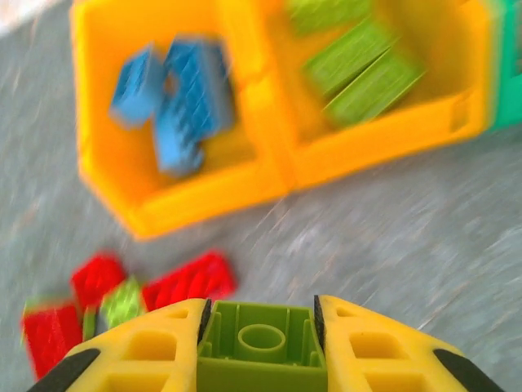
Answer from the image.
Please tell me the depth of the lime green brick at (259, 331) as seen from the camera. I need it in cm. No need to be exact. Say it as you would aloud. Eight centimetres
